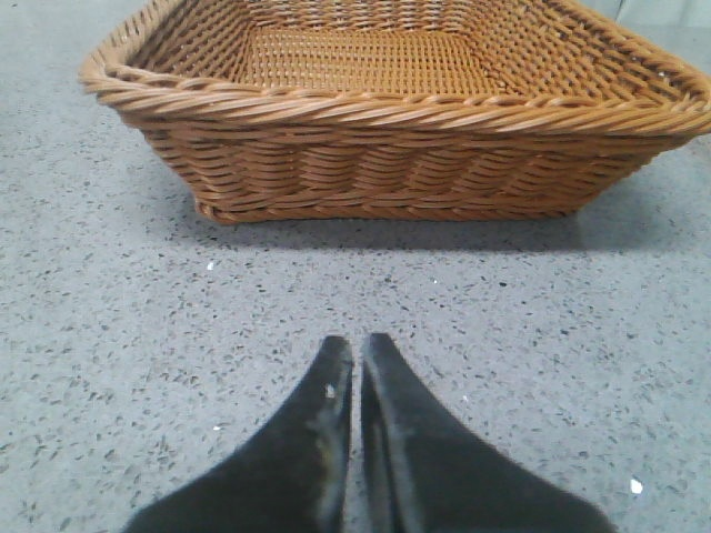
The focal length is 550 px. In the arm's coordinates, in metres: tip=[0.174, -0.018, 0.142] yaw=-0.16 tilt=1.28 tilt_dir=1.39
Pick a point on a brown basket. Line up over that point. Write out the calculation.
Brown basket: at (436, 110)
Going straight down, the gripper lands at: (339, 498)
Offset right in the image ≈ 0.026 m
Offset up in the image ≈ 0.099 m
Image right, in the arm's axes = (cos(yaw), sin(yaw)) = (cos(-0.16), sin(-0.16)) = (0.987, -0.159)
Image up, in the arm's axes = (-sin(yaw), cos(yaw)) = (0.159, 0.987)
Move = offset right * image right + offset up * image up = 0.026 * (0.987, -0.159) + 0.099 * (0.159, 0.987) = (0.041, 0.094) m
New position = tip + move = (0.174, -0.018) + (0.041, 0.094) = (0.215, 0.076) m
Length of the move = sqrt(0.041^2 + 0.094^2) = 0.103 m
Already lined up (within 0.02 m)? 0.103 >= 0.02, so no
